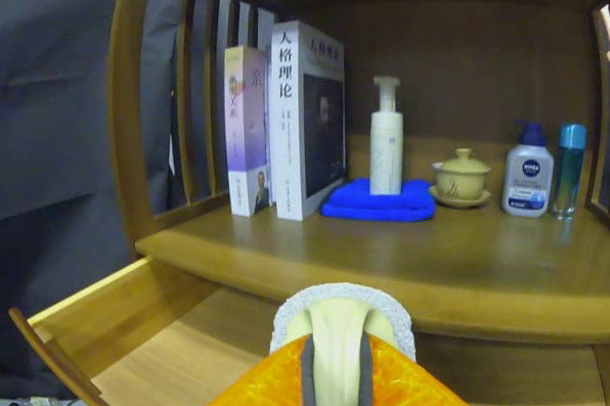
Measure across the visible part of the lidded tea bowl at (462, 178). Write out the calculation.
Physical span ≈ 7.2 cm
Opposite edges: (433, 176), (488, 179)
Span in the image = √((488 − 433)² + (179 − 176)²) = 55 px
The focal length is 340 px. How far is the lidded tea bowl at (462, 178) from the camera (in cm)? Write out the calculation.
Depth = focal length × physical span / span in the image = 340 × 7.2 / 55 = 44.5 cm
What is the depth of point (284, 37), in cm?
33.3
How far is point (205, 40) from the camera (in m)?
0.374
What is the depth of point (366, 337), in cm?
13.0
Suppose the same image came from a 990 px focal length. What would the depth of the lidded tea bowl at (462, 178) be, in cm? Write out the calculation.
Depth = focal length × physical span / span in the image = 990 × 7.2 / 55 = 129.6 cm
